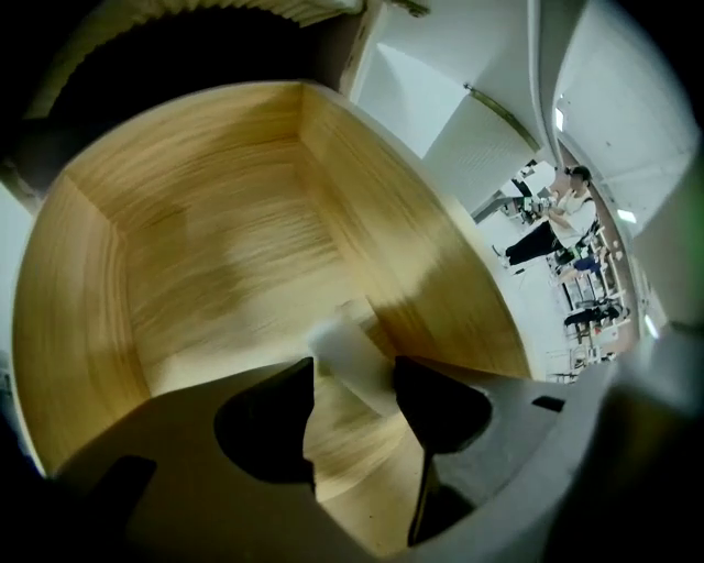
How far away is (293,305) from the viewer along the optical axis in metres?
0.113

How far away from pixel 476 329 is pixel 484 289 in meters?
0.020

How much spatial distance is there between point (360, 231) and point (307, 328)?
2.96 inches

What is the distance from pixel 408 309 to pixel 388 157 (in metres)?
0.081

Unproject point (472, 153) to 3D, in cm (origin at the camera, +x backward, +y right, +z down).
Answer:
(-34.5, 33.6, -36.0)

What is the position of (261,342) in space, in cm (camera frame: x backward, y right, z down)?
(-10.0, -6.4, 4.3)

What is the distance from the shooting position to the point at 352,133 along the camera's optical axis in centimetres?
7.3

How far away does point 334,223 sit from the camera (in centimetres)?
12.5

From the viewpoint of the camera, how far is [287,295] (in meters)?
0.114

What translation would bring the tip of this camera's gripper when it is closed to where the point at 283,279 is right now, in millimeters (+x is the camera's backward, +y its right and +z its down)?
(-7, -61, -53)

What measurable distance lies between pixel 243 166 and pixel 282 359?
0.163 metres

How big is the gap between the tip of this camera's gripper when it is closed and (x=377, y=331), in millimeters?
22

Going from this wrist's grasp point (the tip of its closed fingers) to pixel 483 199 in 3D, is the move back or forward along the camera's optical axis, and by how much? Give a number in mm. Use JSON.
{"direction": "forward", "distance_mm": 352}

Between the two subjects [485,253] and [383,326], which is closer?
[485,253]

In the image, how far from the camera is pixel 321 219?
13.9 centimetres

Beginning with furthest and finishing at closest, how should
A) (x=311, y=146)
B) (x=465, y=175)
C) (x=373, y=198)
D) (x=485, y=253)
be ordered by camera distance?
(x=465, y=175) > (x=311, y=146) > (x=373, y=198) > (x=485, y=253)

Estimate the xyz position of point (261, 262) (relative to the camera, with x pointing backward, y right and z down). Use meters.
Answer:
(-0.116, -0.071, -0.013)

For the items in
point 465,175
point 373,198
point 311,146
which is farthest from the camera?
point 465,175

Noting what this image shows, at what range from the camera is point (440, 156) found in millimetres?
424

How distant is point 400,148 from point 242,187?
0.142 m

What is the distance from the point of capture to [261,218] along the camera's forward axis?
125 mm

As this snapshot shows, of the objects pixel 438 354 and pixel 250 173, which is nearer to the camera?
pixel 438 354

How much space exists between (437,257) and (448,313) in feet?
0.090

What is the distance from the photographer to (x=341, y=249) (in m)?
0.131

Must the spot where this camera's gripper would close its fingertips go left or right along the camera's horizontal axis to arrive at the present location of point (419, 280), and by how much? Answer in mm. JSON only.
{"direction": "right", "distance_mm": 25}

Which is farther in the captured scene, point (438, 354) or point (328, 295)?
point (328, 295)

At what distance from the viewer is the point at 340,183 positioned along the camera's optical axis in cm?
10.0
